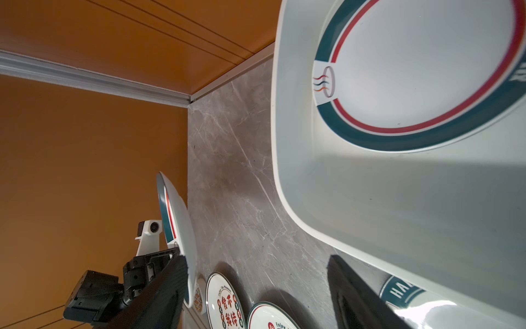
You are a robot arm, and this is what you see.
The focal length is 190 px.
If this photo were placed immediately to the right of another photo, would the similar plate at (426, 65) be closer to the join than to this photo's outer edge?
No.
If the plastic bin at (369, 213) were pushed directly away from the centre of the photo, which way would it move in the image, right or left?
Right.
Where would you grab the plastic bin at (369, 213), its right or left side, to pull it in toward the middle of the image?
Left.
